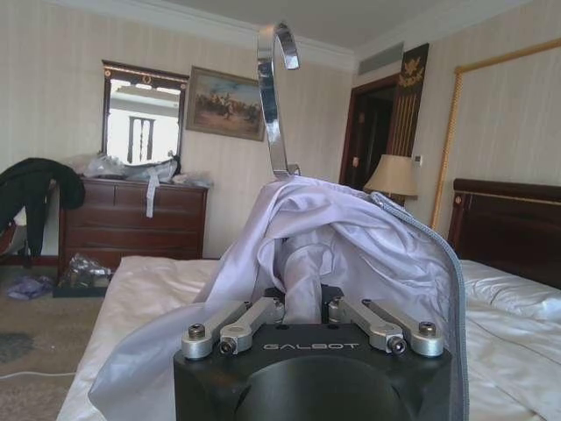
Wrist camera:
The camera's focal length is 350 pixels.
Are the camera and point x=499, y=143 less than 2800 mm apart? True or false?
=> true
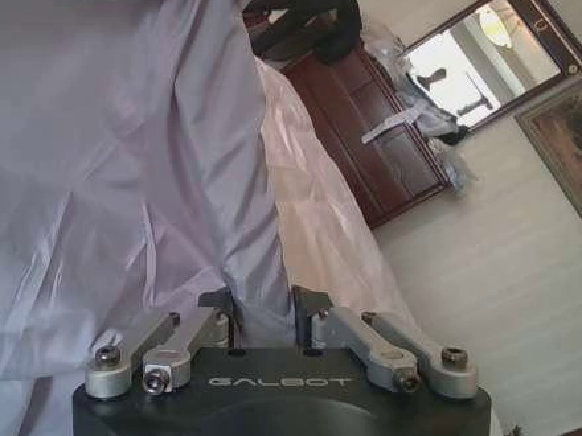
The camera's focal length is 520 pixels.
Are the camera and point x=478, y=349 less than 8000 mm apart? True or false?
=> true
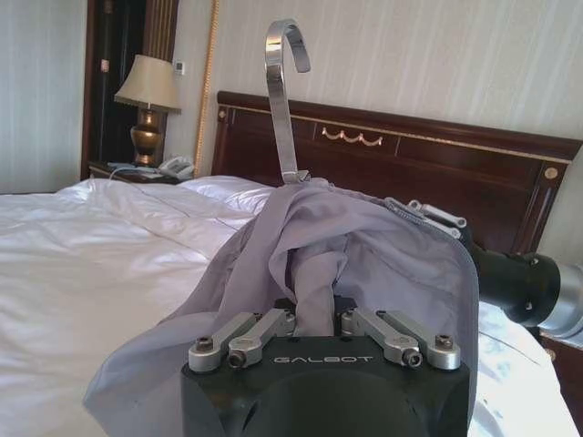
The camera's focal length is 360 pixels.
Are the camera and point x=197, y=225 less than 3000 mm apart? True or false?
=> true
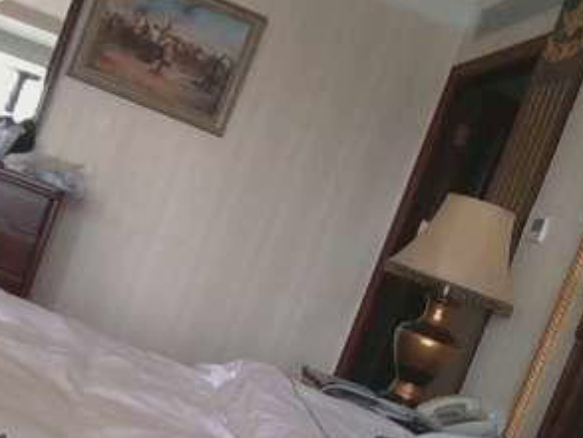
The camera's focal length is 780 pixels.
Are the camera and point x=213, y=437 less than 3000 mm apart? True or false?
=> true
